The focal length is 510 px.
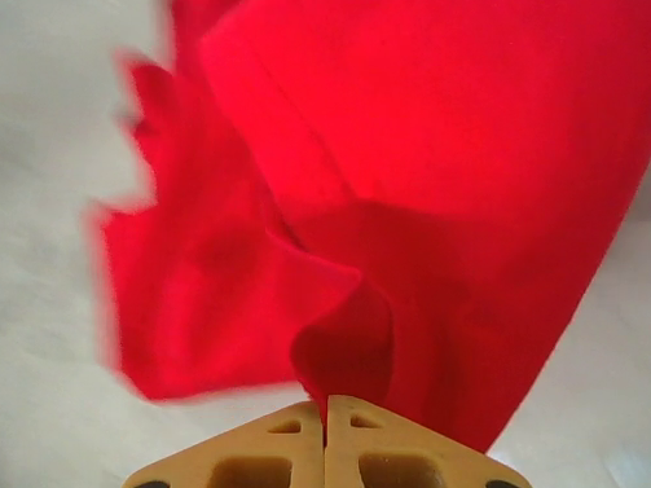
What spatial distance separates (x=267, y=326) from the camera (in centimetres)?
26.1

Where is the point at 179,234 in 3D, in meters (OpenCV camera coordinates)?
(-0.085, -0.005, 0.295)

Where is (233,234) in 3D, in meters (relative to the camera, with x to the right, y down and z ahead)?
(-0.049, -0.005, 0.274)

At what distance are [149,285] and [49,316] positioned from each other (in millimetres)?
206

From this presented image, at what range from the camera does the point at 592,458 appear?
0.698 ft

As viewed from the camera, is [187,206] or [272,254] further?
[187,206]

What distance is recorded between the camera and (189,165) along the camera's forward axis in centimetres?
31.3

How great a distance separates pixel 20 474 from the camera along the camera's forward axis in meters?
0.435

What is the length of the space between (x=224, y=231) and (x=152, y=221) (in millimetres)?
56

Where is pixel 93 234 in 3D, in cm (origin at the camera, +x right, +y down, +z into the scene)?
(-19.6, -0.8, 42.9)

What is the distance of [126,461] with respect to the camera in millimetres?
365

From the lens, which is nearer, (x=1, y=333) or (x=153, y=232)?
(x=153, y=232)

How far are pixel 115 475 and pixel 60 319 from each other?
146 mm

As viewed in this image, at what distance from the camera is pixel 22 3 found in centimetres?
57.8

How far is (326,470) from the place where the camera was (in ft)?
0.220

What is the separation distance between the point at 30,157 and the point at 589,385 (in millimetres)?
527

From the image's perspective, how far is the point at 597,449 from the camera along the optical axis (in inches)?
8.35

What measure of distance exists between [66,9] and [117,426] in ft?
1.375

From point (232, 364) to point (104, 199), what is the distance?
9.11 inches

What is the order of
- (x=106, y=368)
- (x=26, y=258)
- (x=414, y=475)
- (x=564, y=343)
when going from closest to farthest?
(x=414, y=475) < (x=564, y=343) < (x=106, y=368) < (x=26, y=258)

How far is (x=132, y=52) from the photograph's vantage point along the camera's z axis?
0.440 meters

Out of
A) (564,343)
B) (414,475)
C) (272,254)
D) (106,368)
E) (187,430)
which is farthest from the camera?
(106,368)

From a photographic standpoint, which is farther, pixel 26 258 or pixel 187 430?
pixel 26 258
